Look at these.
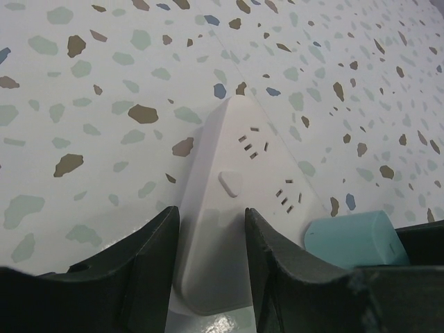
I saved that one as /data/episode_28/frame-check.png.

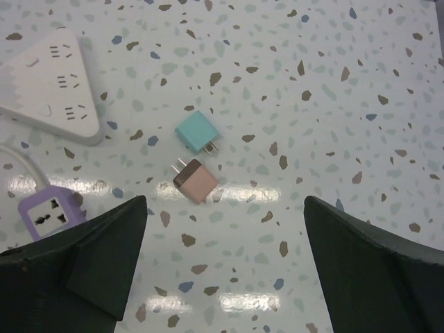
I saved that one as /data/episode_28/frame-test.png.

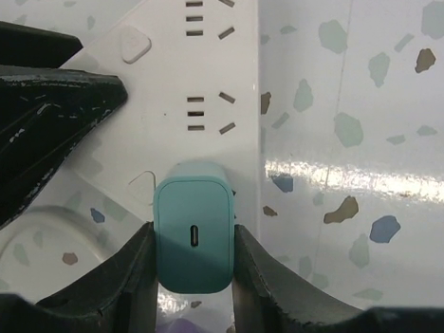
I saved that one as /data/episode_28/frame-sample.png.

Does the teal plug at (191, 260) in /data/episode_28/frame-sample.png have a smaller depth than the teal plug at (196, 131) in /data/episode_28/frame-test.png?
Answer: Yep
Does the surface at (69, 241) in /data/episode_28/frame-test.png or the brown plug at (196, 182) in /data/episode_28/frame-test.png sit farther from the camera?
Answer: The brown plug at (196, 182) in /data/episode_28/frame-test.png
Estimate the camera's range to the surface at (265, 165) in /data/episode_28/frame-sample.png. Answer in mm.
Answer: 204 millimetres
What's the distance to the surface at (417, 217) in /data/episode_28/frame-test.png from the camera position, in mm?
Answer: 407 millimetres
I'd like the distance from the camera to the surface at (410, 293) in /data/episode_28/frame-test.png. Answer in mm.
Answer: 63 millimetres
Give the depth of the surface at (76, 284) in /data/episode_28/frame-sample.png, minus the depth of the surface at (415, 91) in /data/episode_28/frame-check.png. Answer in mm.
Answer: -283 millimetres
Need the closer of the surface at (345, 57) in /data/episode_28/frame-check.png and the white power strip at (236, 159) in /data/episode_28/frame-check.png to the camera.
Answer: The white power strip at (236, 159) in /data/episode_28/frame-check.png
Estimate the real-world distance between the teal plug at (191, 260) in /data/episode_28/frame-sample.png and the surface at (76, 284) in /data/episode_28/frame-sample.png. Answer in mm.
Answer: 50 millimetres
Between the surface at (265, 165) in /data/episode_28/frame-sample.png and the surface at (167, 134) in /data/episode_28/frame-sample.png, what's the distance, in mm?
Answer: 60 millimetres
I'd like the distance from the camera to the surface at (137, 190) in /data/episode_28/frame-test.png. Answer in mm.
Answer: 352 millimetres
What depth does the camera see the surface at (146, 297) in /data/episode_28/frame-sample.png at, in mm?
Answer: 109 millimetres
